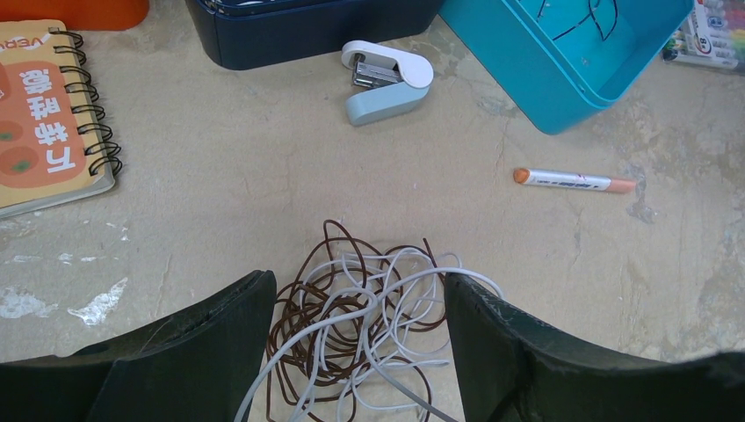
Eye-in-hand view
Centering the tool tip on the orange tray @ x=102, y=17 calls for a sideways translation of 160 mm to the left.
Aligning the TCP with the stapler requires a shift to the right.
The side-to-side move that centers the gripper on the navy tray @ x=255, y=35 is 67 mm to the left.
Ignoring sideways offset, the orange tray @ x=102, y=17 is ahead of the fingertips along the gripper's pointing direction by 161 mm.
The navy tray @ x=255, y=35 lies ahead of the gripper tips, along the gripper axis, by 154 mm.
